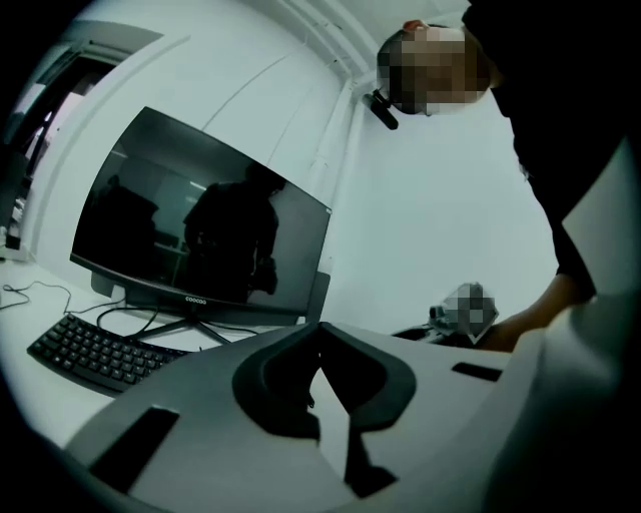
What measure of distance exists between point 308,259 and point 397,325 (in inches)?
24.39

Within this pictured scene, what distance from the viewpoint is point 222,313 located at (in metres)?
0.393

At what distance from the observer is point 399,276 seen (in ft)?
2.559

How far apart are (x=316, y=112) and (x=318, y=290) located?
1.084 m

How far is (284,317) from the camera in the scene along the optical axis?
21.17 inches

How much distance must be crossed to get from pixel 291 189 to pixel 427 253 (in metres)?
0.742

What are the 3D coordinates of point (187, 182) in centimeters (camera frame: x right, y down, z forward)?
(-28.2, -15.0, 24.3)

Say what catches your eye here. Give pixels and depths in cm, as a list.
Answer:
- monitor (200, 220): 27.0 cm
- logo (195, 300): 26.0 cm

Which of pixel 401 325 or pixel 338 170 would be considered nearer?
pixel 401 325

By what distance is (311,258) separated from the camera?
475 millimetres

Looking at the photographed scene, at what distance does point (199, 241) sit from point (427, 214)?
1021 mm

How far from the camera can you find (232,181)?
0.309 meters

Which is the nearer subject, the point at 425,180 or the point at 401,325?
the point at 401,325

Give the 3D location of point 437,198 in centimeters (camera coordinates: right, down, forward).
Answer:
(68.9, -32.3, 73.7)

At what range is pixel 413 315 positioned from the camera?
671mm

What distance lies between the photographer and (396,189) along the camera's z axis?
0.930 m

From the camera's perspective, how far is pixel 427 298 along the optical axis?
2.140 feet

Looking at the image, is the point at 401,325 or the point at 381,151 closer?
the point at 401,325
